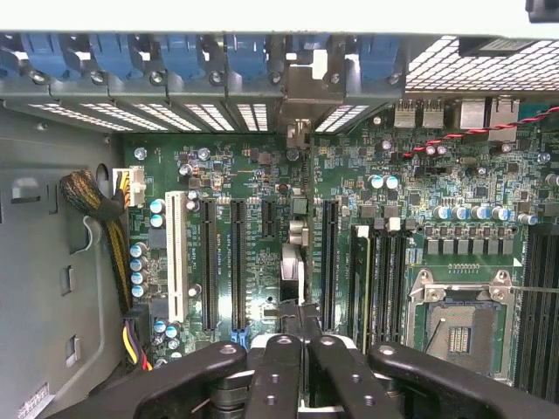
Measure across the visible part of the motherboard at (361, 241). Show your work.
Actual span ≈ 27.4 cm
Edge pixels: (129, 228), (527, 251)
Span in pixels = √((527 − 129)² + (251 − 228)²) = 399 px
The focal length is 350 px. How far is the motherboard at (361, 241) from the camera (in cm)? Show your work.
Distance = focal length × actual span ÷ span in pixels = 350 × 27.4 ÷ 399 = 24.0 cm
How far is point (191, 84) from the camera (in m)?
0.12
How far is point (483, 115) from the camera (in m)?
0.20
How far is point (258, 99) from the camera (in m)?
0.13
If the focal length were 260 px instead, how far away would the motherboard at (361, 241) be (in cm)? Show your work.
Distance = focal length × actual span ÷ span in pixels = 260 × 27.4 ÷ 399 = 17.9 cm
